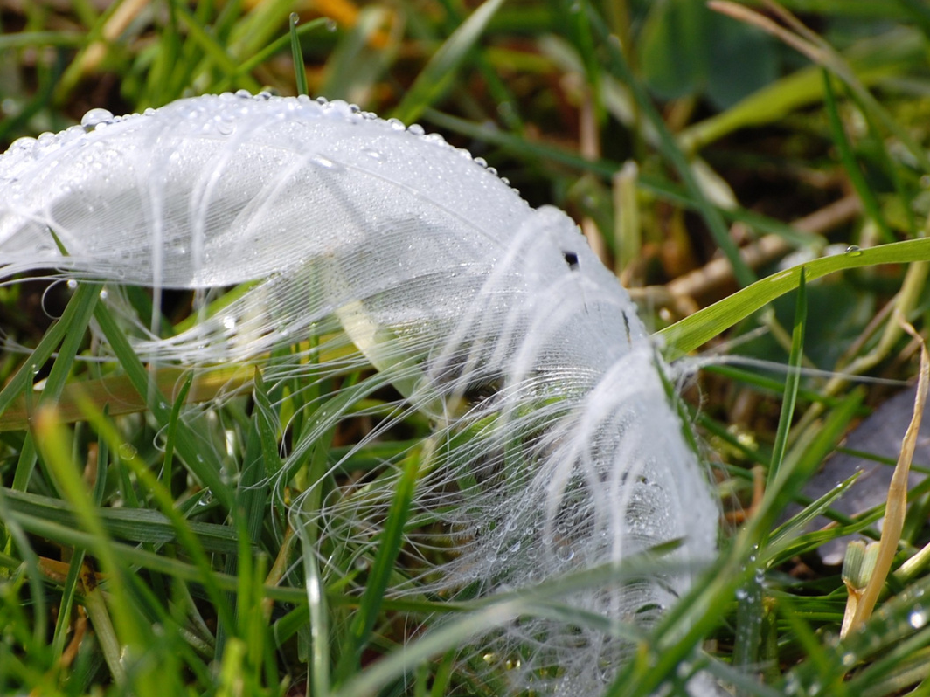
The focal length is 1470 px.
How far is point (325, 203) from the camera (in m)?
0.106
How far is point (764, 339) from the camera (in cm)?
13.6
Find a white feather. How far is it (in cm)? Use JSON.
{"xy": [391, 303], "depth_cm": 10.7}
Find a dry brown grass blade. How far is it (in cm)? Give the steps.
Pixel: (891, 507)
Opposite edges: (856, 629), (923, 339)
Size in pixels = sqrt((923 - 856)^2 + (629 - 339)^2) = 298 px
Real size: about 2.1 cm
Distance from the camera = focal length * real size / size in pixels = 1470 * 2.1 / 298 = 10.4 cm
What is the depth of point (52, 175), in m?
0.104
